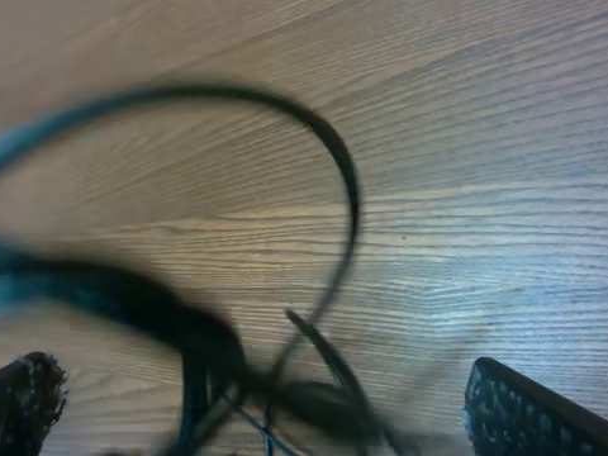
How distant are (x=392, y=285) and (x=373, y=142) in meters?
0.122

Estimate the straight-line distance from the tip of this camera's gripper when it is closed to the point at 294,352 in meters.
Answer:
0.241

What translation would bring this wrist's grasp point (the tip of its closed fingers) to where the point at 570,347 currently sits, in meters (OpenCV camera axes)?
(0.163, 0.035, 0.157)

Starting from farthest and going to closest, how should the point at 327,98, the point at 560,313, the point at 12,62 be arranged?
1. the point at 12,62
2. the point at 327,98
3. the point at 560,313

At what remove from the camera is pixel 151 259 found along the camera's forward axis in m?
0.431

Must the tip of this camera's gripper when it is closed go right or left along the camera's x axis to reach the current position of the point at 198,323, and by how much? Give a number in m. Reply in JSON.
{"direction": "left", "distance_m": 0.091}

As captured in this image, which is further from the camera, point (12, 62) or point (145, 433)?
point (12, 62)

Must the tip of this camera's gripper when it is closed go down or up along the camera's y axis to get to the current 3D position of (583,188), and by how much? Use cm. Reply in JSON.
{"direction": "up", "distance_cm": 6.0}

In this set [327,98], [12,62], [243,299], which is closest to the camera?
[243,299]

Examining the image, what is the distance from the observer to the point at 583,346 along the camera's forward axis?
0.818 feet

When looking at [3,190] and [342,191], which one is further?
[3,190]

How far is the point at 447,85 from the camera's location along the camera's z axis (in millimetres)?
336

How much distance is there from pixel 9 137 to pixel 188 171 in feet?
1.573

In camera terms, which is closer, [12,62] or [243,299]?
[243,299]

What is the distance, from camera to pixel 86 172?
540 mm

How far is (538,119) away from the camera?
297mm

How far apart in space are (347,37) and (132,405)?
412 millimetres

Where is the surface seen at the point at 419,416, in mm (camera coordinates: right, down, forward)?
(75, 123, 275)

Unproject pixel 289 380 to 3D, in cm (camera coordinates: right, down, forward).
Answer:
(-1.2, 11.9, 32.2)

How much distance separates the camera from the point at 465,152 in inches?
12.35

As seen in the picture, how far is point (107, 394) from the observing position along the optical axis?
0.403 m

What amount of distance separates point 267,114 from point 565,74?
0.811ft

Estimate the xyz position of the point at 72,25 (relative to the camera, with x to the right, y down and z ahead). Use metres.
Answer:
(-0.399, -0.349, 0.670)

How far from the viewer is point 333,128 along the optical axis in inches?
14.71

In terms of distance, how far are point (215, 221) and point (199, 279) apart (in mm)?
60

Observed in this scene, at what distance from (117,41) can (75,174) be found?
22.3 cm

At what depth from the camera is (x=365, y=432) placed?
0.286 meters
